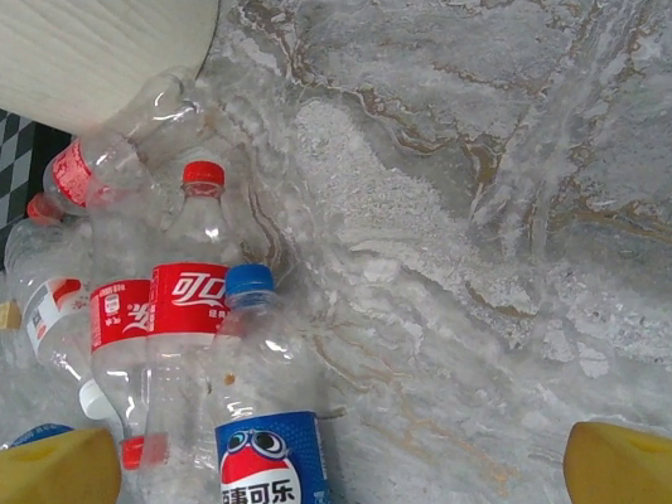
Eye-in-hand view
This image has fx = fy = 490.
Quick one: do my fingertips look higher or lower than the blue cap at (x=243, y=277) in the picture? lower
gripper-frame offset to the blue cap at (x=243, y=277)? 5.8 cm to the left, 6.5 cm down, 20.3 cm forward
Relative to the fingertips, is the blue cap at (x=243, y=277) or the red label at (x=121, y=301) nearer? the blue cap
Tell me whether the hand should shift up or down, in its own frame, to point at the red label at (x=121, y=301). down
